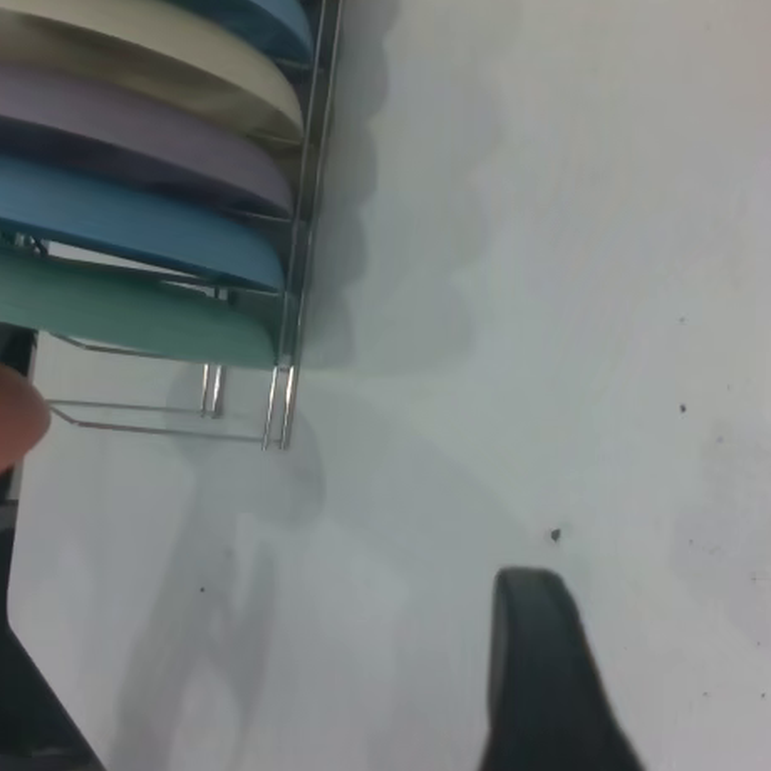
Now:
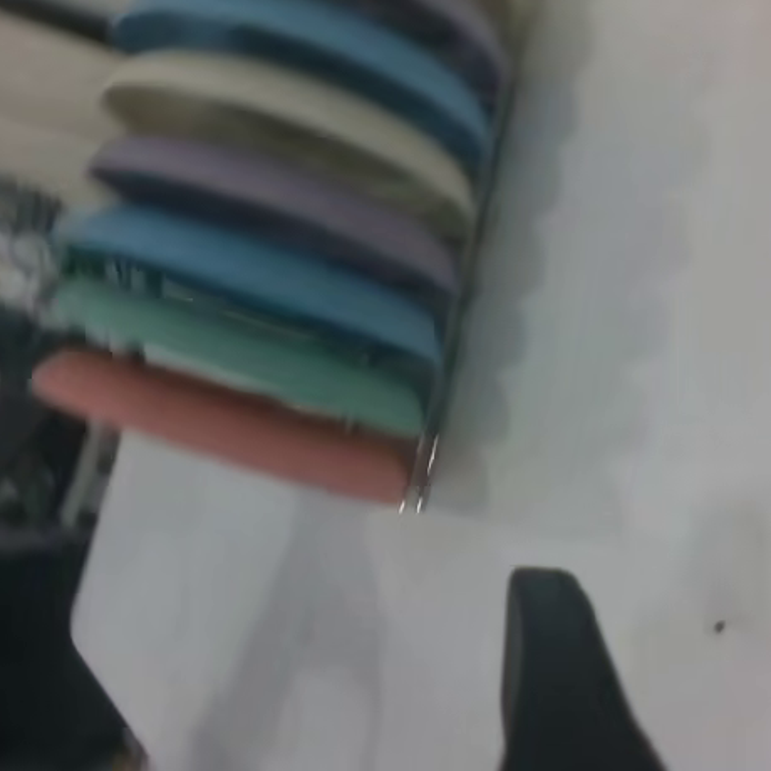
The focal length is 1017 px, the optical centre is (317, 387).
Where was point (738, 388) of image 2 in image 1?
[557, 269]
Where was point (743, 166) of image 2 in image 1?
[548, 26]
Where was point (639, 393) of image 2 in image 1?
[470, 288]
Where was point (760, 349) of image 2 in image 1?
[575, 224]
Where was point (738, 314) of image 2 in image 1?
[553, 189]
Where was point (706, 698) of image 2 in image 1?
hidden
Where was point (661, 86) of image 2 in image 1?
out of view
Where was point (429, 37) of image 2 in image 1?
out of view
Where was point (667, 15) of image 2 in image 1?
out of view
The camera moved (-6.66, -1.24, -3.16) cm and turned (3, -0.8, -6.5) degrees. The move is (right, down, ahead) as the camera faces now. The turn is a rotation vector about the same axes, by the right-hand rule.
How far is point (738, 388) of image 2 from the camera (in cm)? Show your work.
Match in image 1: (557, 269)
Lens distortion: small
Without the rotation = (557, 269) rotated by (-3, 0.8, 6.5) degrees = (580, 351)
Disparity in x = 580 − 738 = -158 px
Pixels from centre = 580 − 317 = 263 px
Depth = (focal length × move right − pixels from centre × move ahead) ÷ disparity = (1017 × (-6.66) − 263 × (-3.16)) ÷ (-158) = (-6773.22 − (-831.08)) ÷ (-158) = -5942.14 ÷ (-158) = 37.6 cm
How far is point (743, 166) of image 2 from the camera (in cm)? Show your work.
Match in image 1: (548, 26)
Lens distortion: small
Without the rotation = (548, 26) rotated by (-3, 0.8, 6.5) degrees = (595, 112)
Disparity in x = 595 − 743 = -148 px
Pixels from centre = 595 − 317 = 278 px
Depth = (focal length × move right − pixels from centre × move ahead) ÷ disparity = (1017 × (-6.66) − 278 × (-3.16)) ÷ (-148) = (-6773.22 − (-878.48)) ÷ (-148) = -5894.74 ÷ (-148) = 39.8 cm
